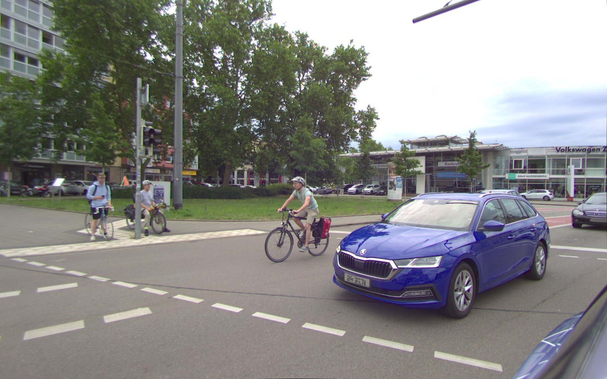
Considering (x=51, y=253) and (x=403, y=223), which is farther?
(x=51, y=253)

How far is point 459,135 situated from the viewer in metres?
55.7

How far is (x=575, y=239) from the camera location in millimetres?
9316

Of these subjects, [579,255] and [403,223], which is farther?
[579,255]

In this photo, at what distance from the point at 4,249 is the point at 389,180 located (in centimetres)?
2796

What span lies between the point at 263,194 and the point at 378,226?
30.6 meters

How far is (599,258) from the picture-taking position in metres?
6.82

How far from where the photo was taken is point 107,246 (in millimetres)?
8080

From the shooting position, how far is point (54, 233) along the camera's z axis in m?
9.31

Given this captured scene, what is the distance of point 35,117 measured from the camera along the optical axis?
78.7ft

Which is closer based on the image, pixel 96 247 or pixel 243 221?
pixel 96 247

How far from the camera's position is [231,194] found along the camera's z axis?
3017cm

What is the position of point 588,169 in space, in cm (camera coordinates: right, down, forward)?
(3885, -209, 4215)

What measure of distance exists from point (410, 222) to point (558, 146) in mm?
52012

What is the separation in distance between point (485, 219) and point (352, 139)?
28898 mm

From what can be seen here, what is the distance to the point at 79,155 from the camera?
1688 centimetres

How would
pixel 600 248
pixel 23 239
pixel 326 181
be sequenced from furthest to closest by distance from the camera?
pixel 326 181 > pixel 23 239 > pixel 600 248

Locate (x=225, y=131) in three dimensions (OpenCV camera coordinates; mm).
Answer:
(-6309, -4472, 26716)

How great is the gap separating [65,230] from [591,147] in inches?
2238

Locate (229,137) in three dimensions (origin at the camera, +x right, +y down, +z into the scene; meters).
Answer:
(-5.77, -3.86, 26.00)

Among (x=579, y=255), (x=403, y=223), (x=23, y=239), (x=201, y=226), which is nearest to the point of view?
(x=403, y=223)

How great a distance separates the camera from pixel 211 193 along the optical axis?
29.7m

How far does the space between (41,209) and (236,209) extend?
30.0 ft
